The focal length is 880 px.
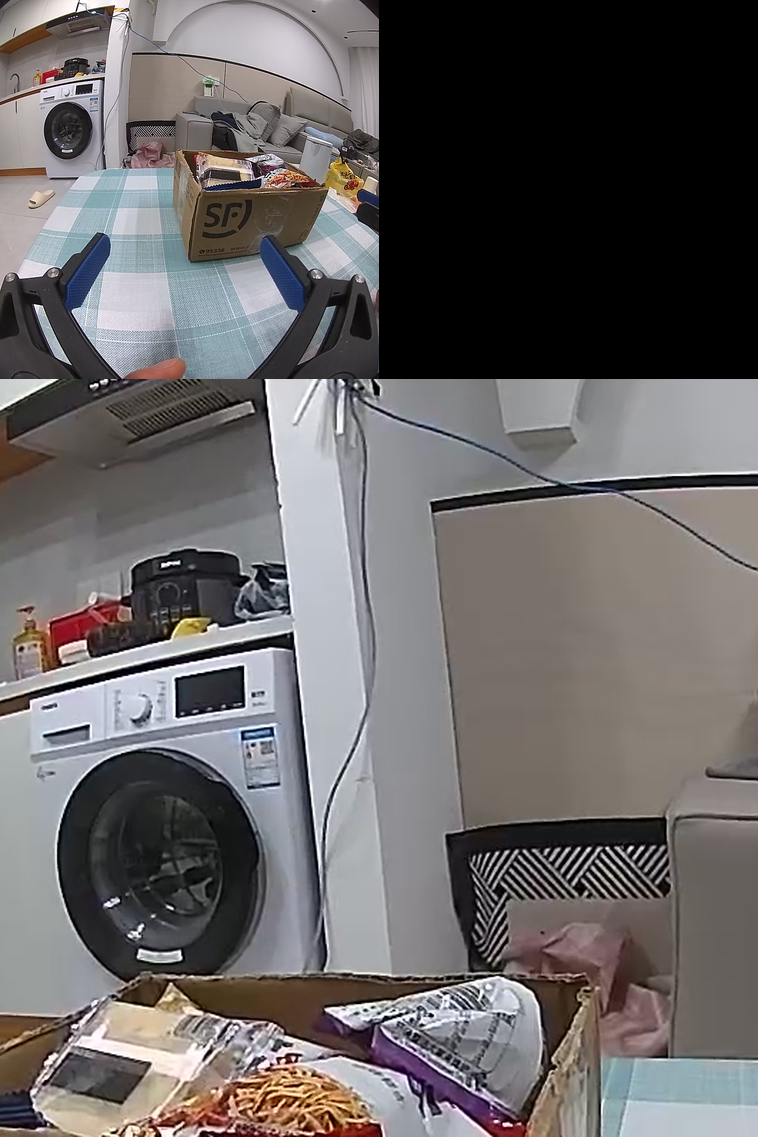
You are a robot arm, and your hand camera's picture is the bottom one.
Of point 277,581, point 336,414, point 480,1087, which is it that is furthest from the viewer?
point 277,581

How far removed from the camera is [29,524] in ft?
8.61

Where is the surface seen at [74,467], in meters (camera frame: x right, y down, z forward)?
(-0.901, -0.960, 2.539)

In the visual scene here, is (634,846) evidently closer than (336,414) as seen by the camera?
No

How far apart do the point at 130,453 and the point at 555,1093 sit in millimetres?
2606

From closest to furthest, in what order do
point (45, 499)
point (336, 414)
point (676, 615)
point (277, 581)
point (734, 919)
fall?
point (734, 919)
point (336, 414)
point (277, 581)
point (676, 615)
point (45, 499)

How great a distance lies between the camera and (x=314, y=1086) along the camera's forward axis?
187 millimetres

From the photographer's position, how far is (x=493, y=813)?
7.016 feet

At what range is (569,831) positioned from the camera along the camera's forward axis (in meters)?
2.04

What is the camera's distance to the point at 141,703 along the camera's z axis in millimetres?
1734

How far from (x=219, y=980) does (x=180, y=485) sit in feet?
7.63

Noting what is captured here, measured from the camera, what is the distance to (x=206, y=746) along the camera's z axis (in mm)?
1681

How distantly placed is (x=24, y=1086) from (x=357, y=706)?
4.486ft

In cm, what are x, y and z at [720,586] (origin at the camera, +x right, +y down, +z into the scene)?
(78.0, -44.1, 192.6)

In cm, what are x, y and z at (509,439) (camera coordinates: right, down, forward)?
(32.3, -81.2, 207.7)

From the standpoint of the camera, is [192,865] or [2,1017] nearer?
[192,865]

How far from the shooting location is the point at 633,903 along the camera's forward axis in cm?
198.2

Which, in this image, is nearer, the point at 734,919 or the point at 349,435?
the point at 734,919

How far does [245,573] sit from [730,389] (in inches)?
52.27

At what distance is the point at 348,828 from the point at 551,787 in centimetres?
64.4

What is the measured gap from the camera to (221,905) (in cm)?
165.1

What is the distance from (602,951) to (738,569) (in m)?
0.96

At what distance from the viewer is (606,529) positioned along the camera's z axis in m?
2.02
